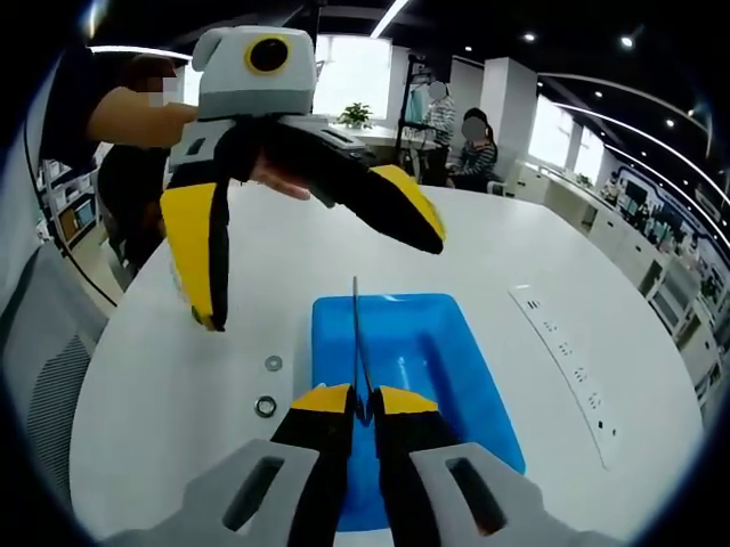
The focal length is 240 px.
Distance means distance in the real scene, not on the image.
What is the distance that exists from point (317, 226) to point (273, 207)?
12.9cm

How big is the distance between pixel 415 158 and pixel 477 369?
217.4 centimetres

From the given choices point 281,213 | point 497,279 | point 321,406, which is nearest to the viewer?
point 321,406

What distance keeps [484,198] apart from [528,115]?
12.573 ft

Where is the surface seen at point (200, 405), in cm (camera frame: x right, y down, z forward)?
(-14.0, 10.7, 14.6)

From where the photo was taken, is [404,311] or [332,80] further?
[332,80]

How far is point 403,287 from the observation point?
0.289 metres

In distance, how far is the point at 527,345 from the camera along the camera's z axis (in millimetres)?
226

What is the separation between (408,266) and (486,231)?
23.9 centimetres

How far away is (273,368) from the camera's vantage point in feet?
0.621

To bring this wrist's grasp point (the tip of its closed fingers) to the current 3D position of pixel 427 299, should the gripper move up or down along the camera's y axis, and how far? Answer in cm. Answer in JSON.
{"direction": "up", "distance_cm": 4.4}

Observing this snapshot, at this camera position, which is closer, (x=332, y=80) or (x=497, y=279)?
(x=497, y=279)

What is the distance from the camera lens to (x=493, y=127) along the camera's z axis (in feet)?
9.369

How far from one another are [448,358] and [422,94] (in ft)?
5.820

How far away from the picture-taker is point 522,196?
255.6 centimetres

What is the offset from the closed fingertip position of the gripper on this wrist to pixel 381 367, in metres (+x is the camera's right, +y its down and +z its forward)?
(0.009, 0.016, 0.074)

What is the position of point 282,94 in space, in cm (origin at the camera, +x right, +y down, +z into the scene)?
(-5.1, -11.3, 10.9)

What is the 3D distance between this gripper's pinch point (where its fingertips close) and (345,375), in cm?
7.3

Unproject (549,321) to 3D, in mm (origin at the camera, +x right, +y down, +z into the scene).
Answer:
(250, 60, 256)

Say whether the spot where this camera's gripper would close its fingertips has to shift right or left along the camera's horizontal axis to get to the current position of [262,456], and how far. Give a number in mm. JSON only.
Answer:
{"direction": "left", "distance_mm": 32}

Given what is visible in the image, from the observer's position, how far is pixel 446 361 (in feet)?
0.640

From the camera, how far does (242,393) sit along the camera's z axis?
0.541 feet

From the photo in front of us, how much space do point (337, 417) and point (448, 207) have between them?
53.4cm

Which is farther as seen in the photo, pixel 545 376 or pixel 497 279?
pixel 497 279

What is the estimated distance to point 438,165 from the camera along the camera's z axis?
80.85 inches

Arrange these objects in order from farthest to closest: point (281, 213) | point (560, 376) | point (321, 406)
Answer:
point (281, 213) > point (560, 376) > point (321, 406)

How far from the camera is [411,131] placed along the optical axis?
1753 millimetres
